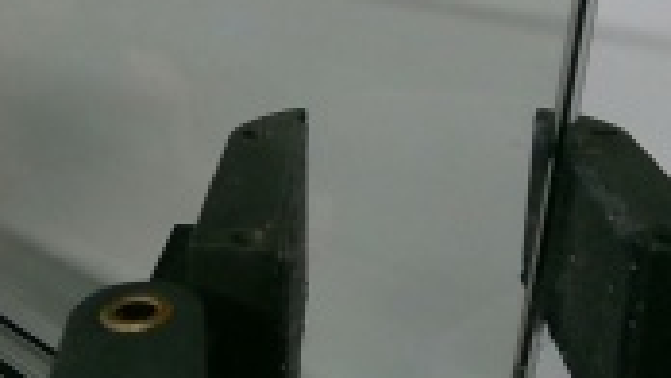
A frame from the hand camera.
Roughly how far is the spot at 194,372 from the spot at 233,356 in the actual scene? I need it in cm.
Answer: They're about 1.4cm apart.
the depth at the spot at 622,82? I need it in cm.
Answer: Roughly 20.9cm.
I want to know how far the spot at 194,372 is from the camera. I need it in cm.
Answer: Around 6.3cm.
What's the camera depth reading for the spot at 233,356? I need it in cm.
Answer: Depth: 7.7cm.
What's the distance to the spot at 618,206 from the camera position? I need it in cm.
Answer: That's 7.7cm.
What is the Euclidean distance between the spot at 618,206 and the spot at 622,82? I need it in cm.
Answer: roughly 14.3cm
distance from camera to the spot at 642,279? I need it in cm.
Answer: 7.1cm or so.
